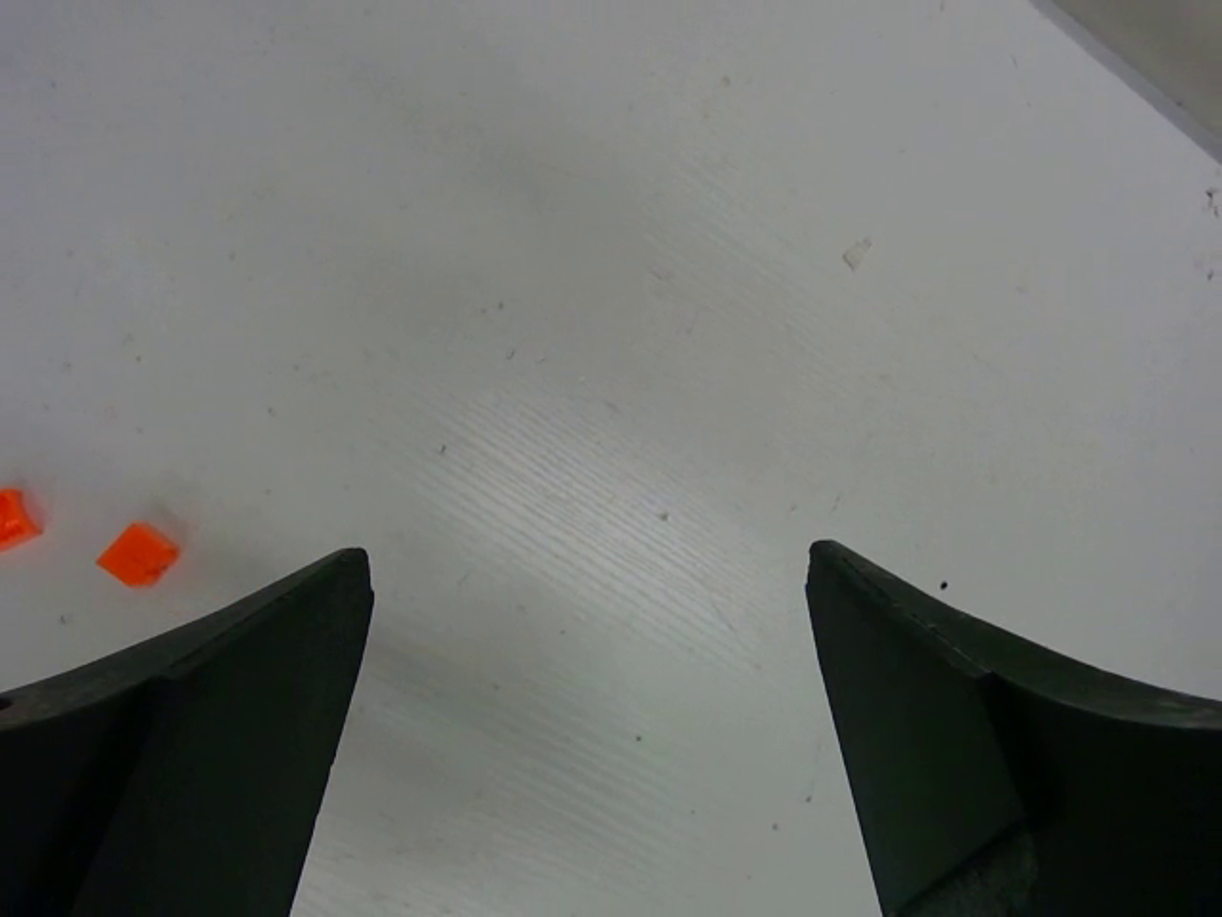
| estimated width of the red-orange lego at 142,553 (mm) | 17 |
